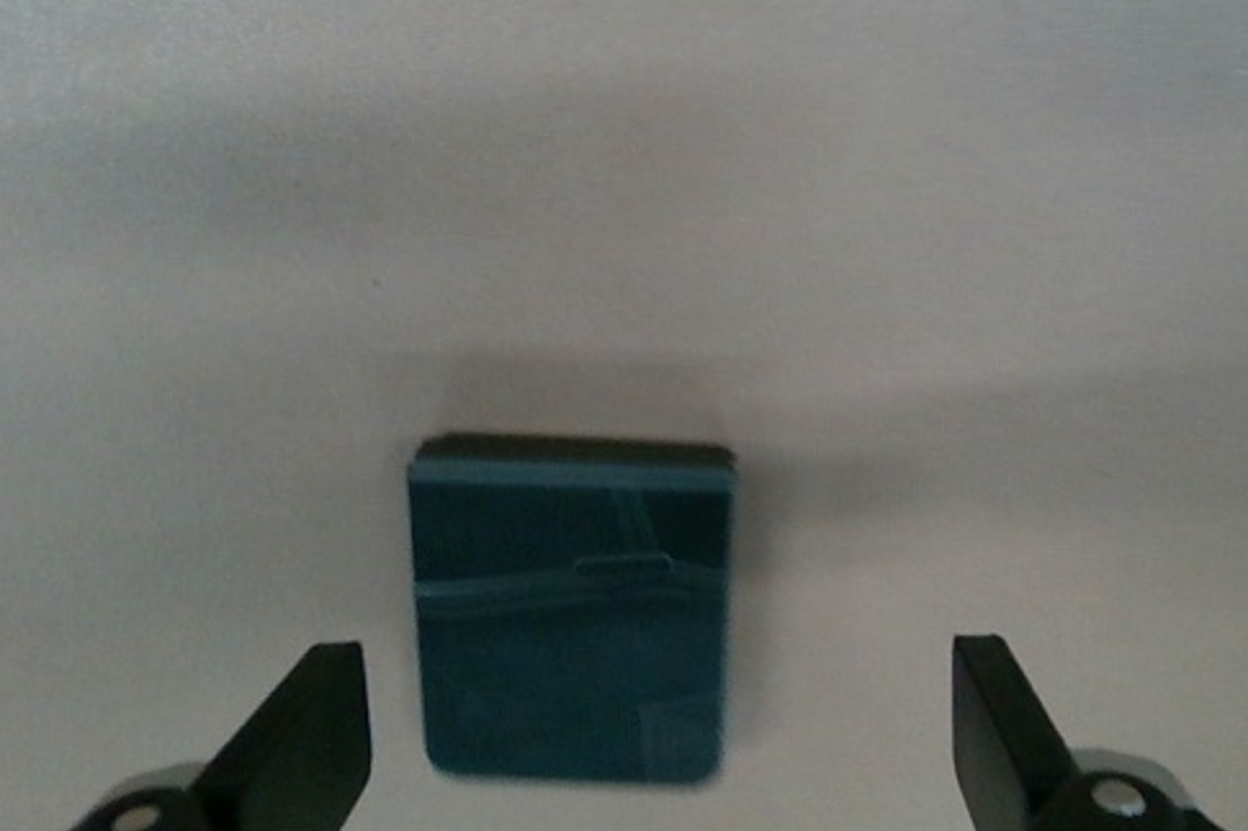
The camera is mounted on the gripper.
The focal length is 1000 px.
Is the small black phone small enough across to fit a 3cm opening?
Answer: no
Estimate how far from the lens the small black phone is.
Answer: Roughly 22.1cm.
